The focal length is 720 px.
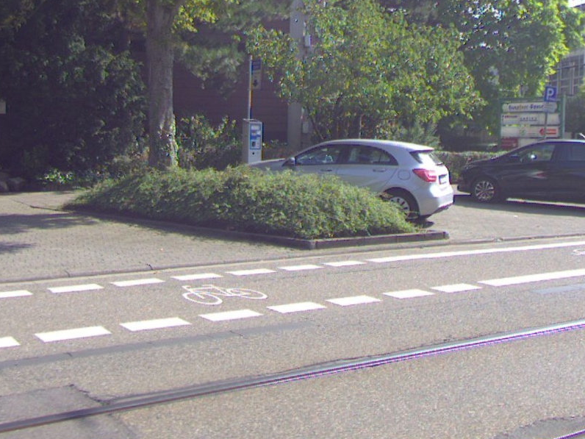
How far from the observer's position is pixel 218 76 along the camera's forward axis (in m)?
20.4

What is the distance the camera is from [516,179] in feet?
58.5

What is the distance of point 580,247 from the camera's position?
1087cm

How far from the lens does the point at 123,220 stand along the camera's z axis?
11.3 m

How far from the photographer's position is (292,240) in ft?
33.2

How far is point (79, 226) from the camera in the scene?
10468 mm

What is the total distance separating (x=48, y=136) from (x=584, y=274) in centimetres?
1215

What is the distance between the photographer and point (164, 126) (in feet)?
41.3

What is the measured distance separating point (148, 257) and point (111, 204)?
370 centimetres

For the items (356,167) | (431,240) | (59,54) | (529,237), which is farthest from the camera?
(59,54)

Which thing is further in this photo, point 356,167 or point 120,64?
point 120,64

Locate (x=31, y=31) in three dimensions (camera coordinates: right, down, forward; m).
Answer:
(-5.59, -3.84, 14.65)

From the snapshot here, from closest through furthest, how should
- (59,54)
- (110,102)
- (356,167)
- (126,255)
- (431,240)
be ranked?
1. (126,255)
2. (431,240)
3. (356,167)
4. (59,54)
5. (110,102)

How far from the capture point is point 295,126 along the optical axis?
24.1 metres

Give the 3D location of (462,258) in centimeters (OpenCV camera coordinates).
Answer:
(209, 44, 949)

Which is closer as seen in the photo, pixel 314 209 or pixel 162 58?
pixel 314 209

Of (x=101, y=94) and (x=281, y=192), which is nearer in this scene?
(x=281, y=192)

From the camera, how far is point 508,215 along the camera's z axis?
14861 millimetres

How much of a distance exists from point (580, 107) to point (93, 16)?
120 feet

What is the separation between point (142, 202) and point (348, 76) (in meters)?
9.96

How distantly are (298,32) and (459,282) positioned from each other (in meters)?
17.2

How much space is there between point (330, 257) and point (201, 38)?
43.2ft

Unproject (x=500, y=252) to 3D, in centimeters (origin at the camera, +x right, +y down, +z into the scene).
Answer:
(270, 39, 1006)
